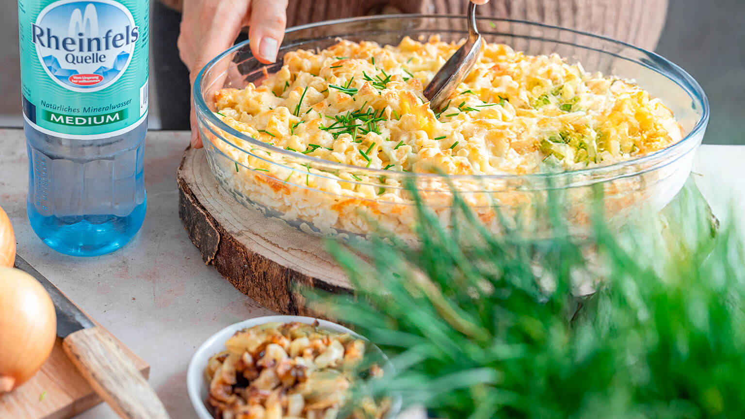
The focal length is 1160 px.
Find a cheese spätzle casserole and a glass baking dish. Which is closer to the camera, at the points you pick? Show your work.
Cheese spätzle casserole: pixel (423, 139), depth ≈ 78.9 cm
Glass baking dish: pixel (483, 193), depth ≈ 71.6 cm
Depths: 71.6 < 78.9
Answer: glass baking dish
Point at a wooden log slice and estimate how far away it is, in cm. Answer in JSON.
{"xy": [292, 249], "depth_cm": 75.8}
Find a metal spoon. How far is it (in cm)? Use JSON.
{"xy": [455, 66], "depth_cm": 87.5}
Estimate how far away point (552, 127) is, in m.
0.809
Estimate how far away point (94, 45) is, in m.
0.709
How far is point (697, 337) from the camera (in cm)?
58.7
